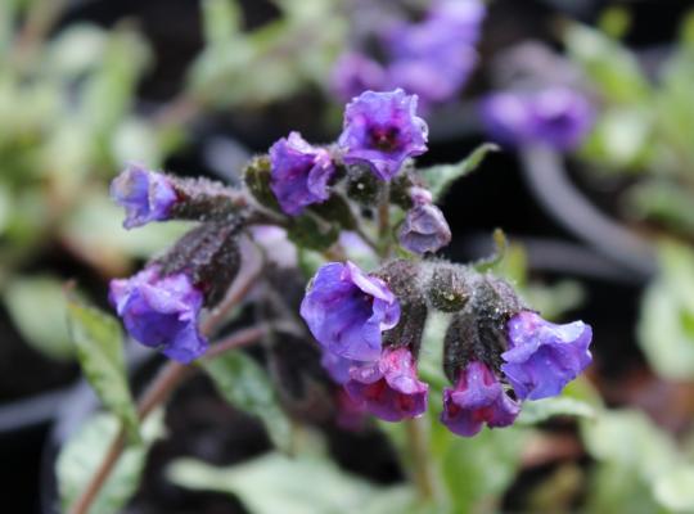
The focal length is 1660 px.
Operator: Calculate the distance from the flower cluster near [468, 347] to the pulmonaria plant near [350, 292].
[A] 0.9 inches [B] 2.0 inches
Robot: A
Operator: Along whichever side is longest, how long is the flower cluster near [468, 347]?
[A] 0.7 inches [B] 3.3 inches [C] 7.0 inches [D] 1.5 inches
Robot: D
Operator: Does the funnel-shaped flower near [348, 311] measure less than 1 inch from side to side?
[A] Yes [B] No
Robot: A
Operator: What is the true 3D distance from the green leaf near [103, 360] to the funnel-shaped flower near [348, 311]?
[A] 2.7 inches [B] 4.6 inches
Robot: A
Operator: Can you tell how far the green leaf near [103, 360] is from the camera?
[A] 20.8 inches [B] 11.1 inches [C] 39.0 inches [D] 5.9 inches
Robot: B
